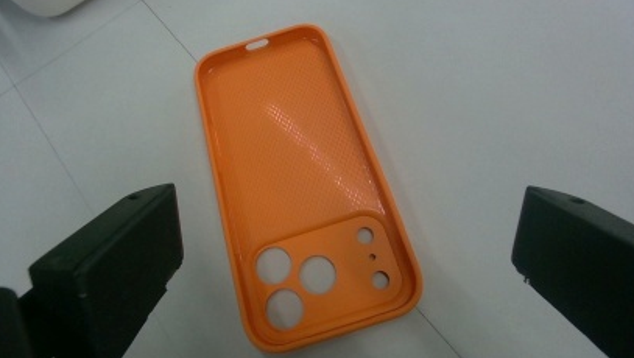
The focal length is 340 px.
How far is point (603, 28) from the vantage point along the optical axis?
179 mm

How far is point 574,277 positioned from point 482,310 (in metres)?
0.076

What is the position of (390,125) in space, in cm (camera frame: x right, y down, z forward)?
(3.7, -2.7, 17.1)

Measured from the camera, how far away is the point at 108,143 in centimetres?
18.2

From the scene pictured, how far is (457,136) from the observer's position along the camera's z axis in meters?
0.167

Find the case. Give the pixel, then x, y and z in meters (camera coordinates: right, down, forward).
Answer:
[304,179], at (-0.006, 0.000, 0.165)

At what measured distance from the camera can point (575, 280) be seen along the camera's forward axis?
0.246ft

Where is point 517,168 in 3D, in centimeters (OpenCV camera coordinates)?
(9.5, -0.5, 16.0)

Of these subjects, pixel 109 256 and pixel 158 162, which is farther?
pixel 158 162

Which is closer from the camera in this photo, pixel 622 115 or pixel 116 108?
pixel 622 115

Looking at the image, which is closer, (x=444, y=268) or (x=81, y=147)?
(x=444, y=268)

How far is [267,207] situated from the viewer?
162 mm

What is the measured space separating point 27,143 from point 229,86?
119mm

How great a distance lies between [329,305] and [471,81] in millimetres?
132

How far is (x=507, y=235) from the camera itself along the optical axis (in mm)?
151

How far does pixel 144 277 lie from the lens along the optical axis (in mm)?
74

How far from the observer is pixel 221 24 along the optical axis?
0.200 meters

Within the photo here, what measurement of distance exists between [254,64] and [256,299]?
0.124m
